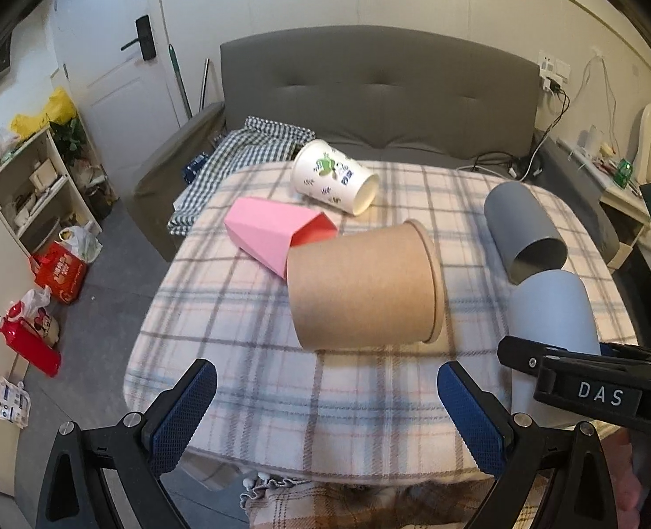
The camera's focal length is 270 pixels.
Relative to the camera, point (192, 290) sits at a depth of 24.3cm.
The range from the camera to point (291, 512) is 10.9cm.
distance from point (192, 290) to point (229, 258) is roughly 5.1cm
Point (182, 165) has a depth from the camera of 75.7cm.
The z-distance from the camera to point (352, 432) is 15.4cm.
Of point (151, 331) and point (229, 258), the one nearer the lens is point (151, 331).
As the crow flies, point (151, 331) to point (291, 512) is 19.8cm.
